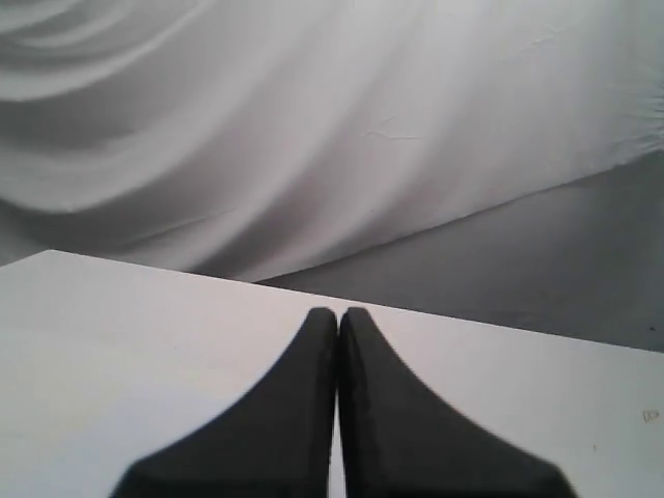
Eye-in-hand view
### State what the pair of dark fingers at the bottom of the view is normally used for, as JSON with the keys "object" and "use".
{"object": "gripper fingers", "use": "grasping and holding objects"}

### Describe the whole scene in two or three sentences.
Two dark gripper fingers point forward from the bottom of the view over a plain, pale surface that looks empty apart from a few tiny marks near the right edge. Behind the surface hangs a draped, light grey cloth with soft diagonal folds, and a darker grey area shows beneath its lower edge on the right.

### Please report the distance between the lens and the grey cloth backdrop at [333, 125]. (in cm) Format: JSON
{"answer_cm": 101.0}

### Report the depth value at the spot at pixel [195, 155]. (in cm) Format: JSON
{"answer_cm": 117.0}

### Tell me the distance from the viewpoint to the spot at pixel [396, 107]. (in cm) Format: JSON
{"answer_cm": 94.6}

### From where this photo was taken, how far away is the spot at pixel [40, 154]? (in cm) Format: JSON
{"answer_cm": 132.5}

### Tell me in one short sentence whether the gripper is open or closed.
The gripper looks closed, with its two dark fingers almost touching at the tips.

